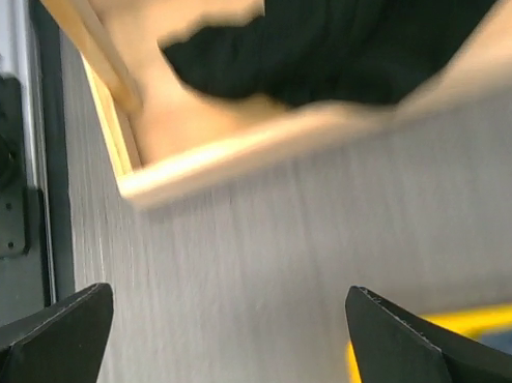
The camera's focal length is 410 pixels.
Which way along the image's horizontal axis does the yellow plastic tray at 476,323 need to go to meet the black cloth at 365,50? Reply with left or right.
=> Left
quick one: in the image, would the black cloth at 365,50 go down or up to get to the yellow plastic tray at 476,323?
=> Down
